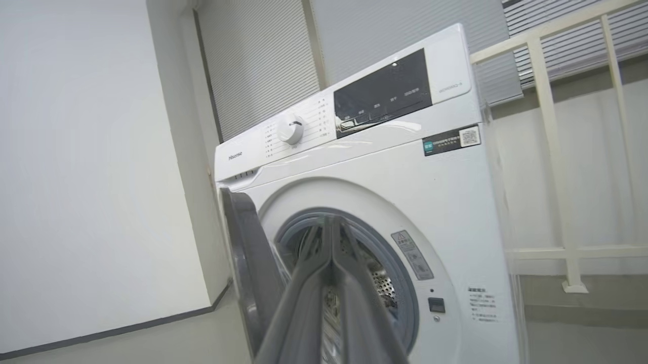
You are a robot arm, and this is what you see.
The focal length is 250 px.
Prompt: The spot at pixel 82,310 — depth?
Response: The camera is 137.2 centimeters from the spot at pixel 82,310.

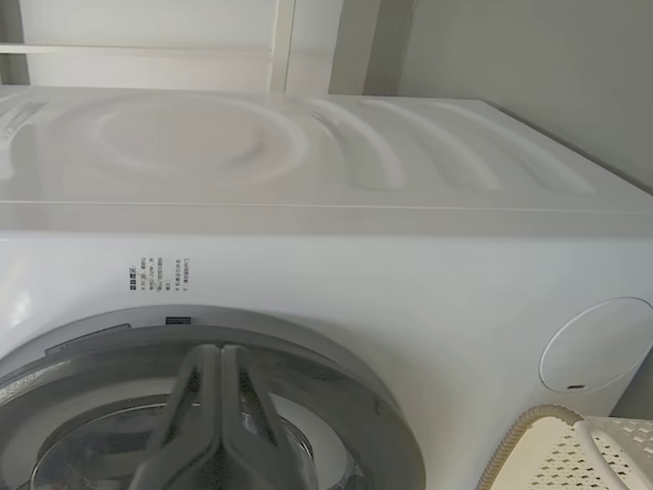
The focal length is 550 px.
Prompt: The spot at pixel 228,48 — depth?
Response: The camera is 103.8 centimeters from the spot at pixel 228,48.

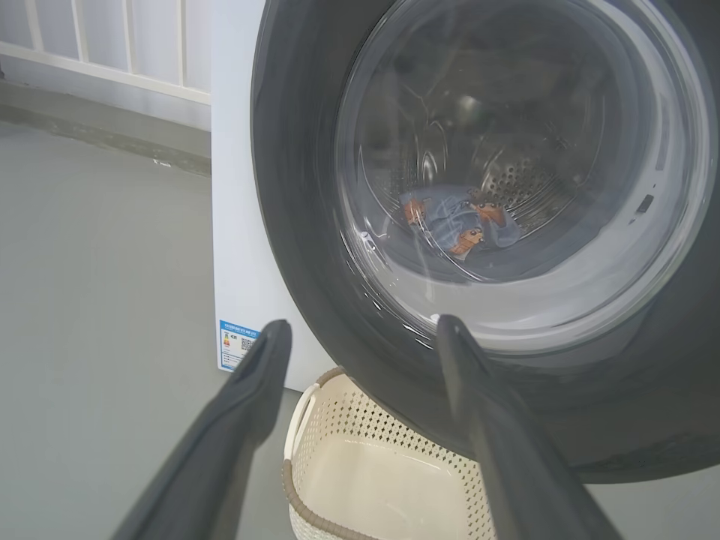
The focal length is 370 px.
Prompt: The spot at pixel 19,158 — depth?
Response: The camera is 97.4 centimeters from the spot at pixel 19,158.

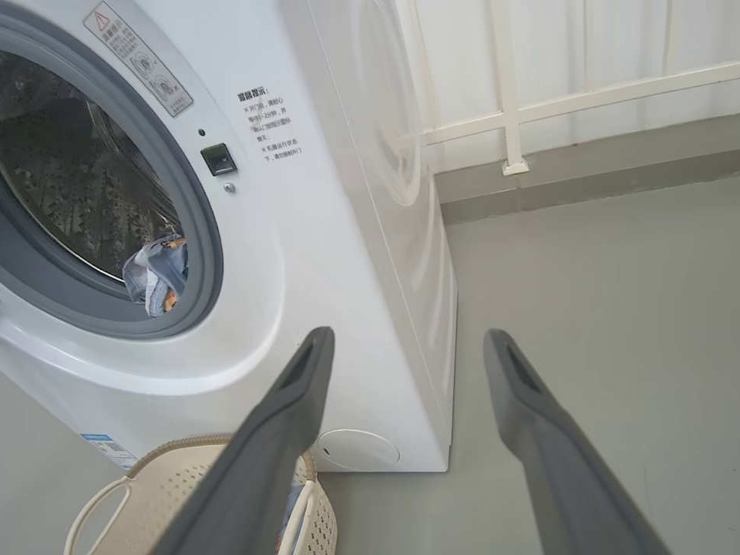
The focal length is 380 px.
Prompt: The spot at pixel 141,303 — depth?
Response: The camera is 45.4 centimeters from the spot at pixel 141,303.

